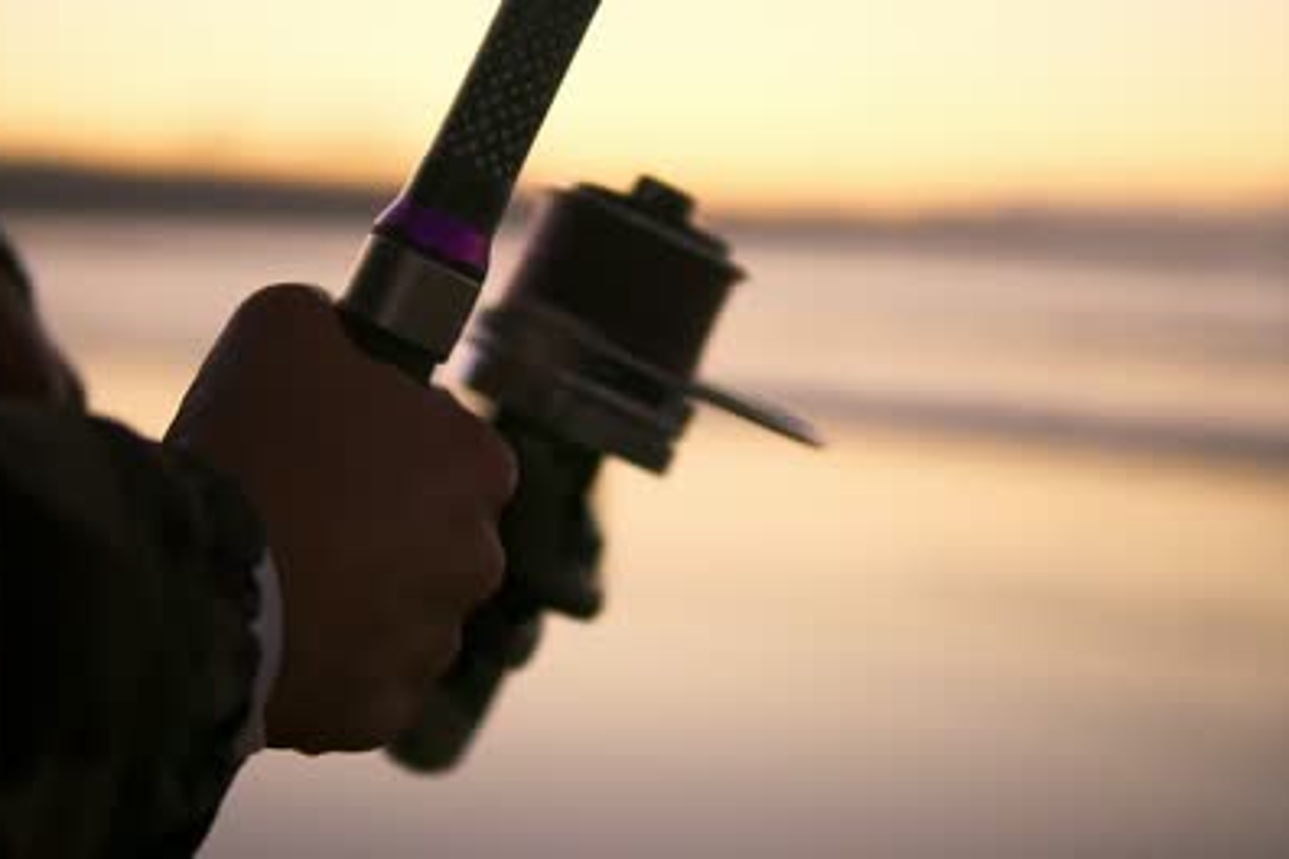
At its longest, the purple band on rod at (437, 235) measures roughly 2.7 cm.
